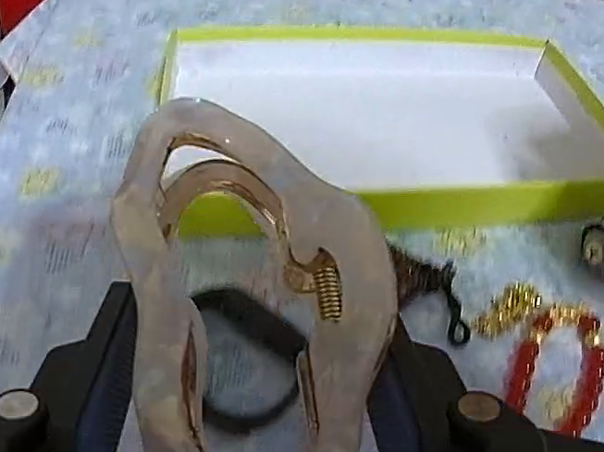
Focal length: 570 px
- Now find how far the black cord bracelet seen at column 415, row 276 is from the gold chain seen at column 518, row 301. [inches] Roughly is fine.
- Approx. 2 inches
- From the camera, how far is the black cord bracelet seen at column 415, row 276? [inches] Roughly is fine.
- Approx. 10 inches
